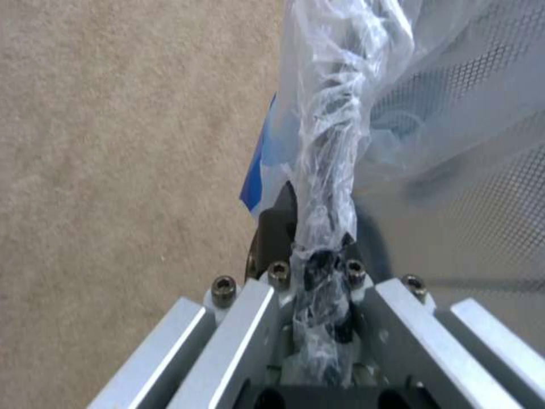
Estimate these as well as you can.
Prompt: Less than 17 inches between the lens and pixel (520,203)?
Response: Yes

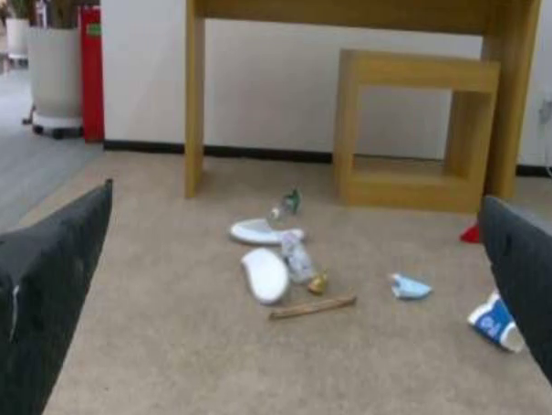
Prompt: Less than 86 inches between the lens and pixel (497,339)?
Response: Yes

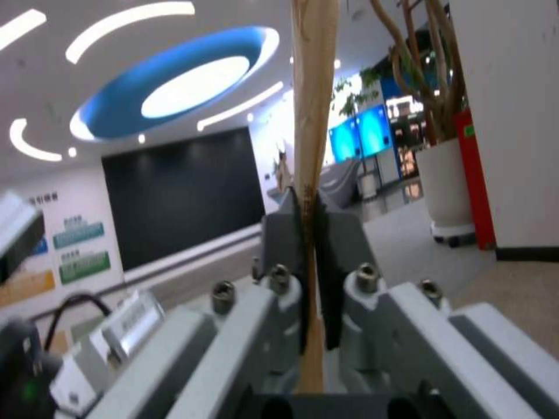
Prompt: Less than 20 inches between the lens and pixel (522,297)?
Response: No

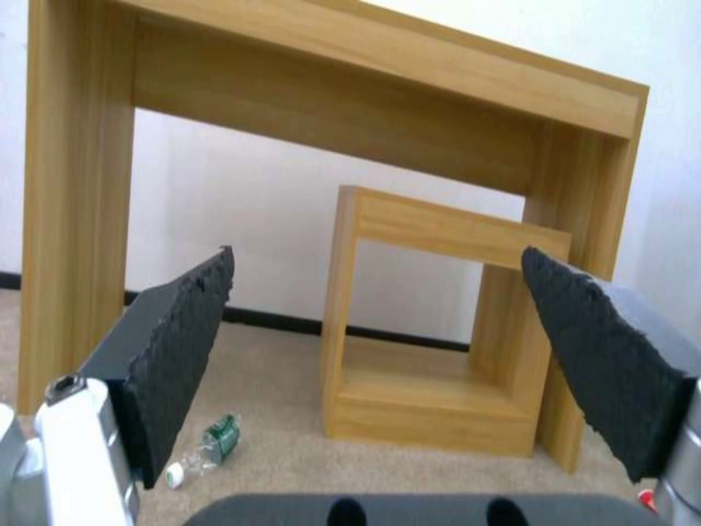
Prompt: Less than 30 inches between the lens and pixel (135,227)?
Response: No

